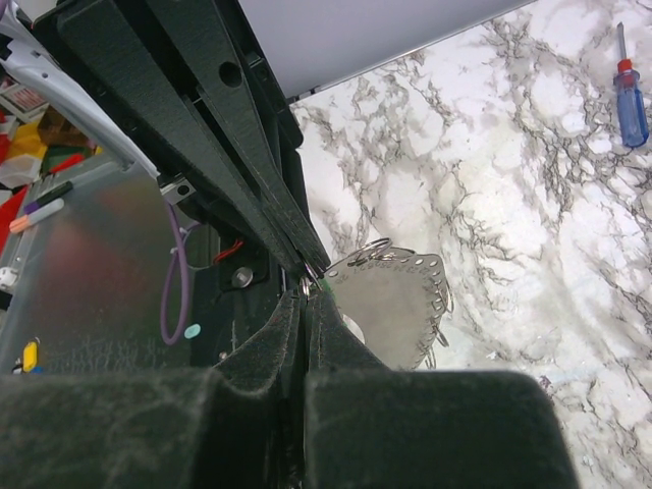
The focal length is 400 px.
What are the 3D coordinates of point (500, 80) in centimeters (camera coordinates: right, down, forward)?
(22.9, -22.2, 52.8)

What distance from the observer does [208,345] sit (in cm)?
48.2

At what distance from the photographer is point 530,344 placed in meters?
0.35

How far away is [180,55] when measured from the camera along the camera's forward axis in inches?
5.59

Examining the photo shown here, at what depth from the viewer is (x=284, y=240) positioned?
152 millimetres

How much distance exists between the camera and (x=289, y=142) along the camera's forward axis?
0.675ft

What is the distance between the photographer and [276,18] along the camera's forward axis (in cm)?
61.6

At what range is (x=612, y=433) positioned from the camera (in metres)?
0.30

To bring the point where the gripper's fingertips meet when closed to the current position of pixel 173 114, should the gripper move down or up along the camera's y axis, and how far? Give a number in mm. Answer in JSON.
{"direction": "up", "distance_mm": 68}

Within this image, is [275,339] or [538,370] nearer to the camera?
[275,339]

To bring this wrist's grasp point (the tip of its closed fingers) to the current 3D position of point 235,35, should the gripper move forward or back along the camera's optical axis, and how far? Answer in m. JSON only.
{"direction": "forward", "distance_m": 0.027}

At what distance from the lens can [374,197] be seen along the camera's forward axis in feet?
1.67

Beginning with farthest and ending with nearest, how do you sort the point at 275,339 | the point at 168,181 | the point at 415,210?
the point at 415,210
the point at 168,181
the point at 275,339

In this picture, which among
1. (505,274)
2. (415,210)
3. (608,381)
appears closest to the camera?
(608,381)

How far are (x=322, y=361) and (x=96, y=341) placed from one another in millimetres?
586

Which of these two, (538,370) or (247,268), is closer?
(538,370)

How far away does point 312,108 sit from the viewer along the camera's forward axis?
0.65 meters

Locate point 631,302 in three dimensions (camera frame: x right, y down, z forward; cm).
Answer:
(26.3, 4.8, 34.3)

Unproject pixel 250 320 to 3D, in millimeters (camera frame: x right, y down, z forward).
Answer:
(-95, 88, 480)

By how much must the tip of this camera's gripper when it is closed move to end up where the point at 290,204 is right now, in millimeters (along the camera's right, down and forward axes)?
(-9, -36, 2)

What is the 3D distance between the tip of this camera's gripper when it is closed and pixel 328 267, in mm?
16

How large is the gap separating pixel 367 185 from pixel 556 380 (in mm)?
304

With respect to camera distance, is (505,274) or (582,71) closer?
(505,274)

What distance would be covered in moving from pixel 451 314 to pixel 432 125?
267 mm

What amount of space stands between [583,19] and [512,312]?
0.43 metres

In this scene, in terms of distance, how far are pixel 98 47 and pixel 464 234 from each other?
14.96 inches

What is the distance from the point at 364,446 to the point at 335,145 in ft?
1.89
